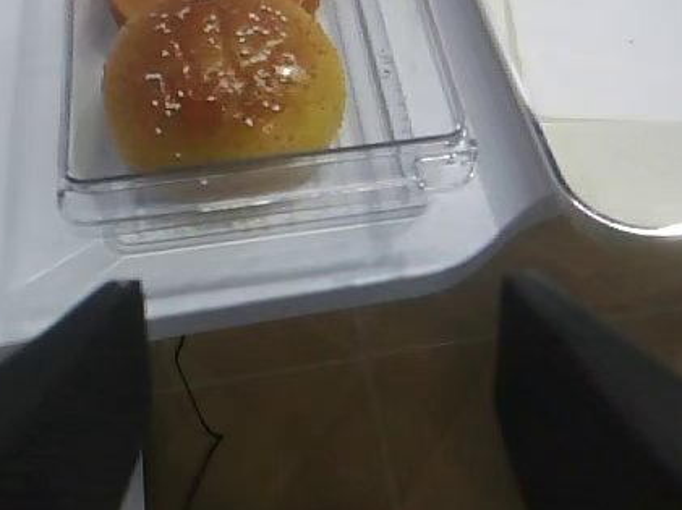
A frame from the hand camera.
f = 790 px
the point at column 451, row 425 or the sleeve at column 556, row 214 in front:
sleeve not visible
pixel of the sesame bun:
column 221, row 73
